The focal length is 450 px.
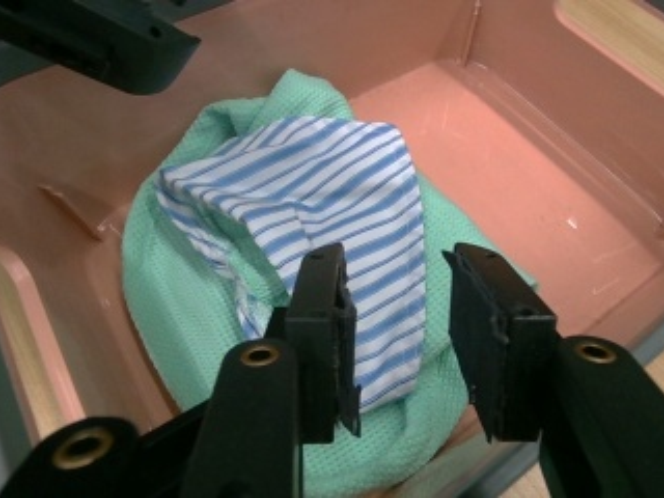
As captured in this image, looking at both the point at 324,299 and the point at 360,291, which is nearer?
the point at 324,299

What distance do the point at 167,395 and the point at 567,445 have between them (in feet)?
0.543

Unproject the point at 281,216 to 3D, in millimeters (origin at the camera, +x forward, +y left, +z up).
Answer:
(185, 20, 13)

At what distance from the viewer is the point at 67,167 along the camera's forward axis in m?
0.198

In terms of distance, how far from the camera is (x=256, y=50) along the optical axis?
209 mm

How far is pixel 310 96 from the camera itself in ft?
0.720

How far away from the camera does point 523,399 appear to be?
0.237 ft

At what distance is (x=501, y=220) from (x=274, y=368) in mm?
186

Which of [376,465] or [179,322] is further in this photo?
[179,322]

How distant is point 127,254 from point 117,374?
5.4 cm

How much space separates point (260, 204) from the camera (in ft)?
0.619

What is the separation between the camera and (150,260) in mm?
211

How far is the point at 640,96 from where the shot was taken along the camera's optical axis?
0.659 ft

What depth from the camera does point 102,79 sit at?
11.5cm

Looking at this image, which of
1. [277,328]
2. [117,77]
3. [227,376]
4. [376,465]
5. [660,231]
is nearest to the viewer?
[227,376]

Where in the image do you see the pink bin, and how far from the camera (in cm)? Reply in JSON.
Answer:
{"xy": [586, 156], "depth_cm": 23.5}

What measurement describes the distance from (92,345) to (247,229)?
0.073 m

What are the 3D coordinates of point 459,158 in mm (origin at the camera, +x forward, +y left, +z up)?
(241, -70, 49)
